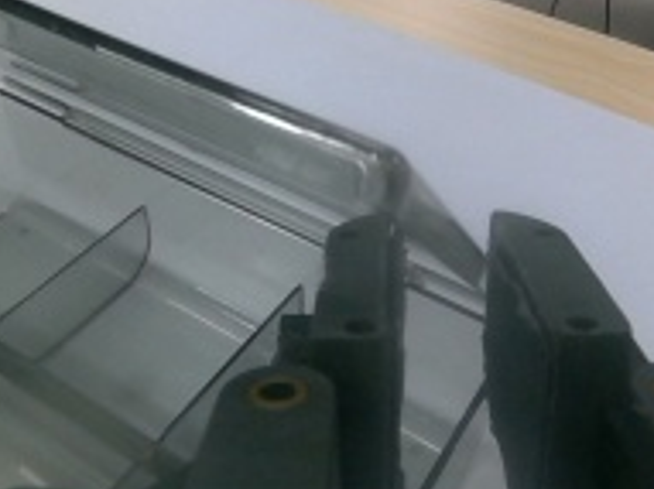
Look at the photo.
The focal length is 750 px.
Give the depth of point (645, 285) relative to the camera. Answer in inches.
9.7 in.

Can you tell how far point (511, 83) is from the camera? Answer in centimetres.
33.0 cm.

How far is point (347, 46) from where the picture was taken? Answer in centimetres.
34.9 cm.

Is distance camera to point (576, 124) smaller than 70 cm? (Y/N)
Y.

